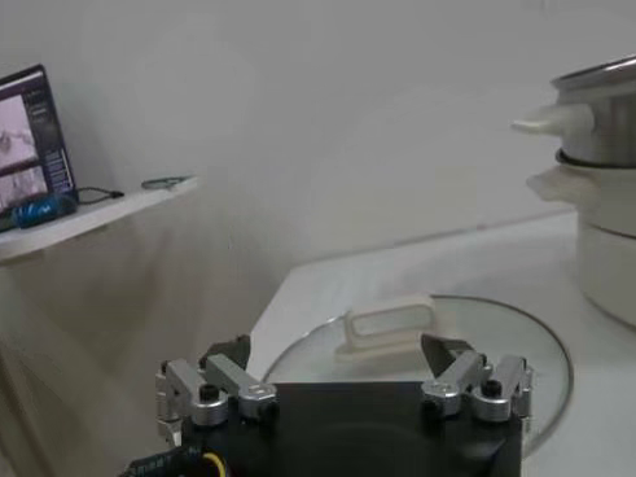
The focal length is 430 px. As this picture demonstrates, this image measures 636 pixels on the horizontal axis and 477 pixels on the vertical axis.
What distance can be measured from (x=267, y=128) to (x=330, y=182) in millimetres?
148

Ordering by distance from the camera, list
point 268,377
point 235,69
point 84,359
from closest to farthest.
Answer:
point 268,377
point 235,69
point 84,359

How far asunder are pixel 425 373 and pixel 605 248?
191mm

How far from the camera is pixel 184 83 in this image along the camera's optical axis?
30.33 inches

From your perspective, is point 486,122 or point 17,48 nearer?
point 486,122

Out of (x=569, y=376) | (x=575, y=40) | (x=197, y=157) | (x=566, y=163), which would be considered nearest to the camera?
(x=569, y=376)

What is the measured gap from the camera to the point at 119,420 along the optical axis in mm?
1038

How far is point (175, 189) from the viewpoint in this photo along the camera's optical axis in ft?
1.99

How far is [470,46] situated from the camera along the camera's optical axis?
0.66 meters

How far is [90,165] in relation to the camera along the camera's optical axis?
858mm

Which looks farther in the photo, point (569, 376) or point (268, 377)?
point (268, 377)

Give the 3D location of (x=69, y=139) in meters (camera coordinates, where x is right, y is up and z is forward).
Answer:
(-0.503, 0.200, 0.852)

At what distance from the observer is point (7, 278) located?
989 mm

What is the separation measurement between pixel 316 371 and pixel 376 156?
16.57 inches

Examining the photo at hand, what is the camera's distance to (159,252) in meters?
0.88

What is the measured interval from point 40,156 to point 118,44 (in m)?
0.25

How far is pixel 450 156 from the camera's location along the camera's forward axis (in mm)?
710

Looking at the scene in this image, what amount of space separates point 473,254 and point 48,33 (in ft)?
2.83

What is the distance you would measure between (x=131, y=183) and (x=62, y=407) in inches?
25.50

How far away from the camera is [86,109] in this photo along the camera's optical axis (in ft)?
2.71

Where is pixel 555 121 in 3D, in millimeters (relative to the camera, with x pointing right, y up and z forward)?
(194, 96, 348)

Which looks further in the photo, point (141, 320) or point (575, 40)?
point (141, 320)

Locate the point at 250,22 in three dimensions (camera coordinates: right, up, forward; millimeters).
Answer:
(-114, 363, 717)
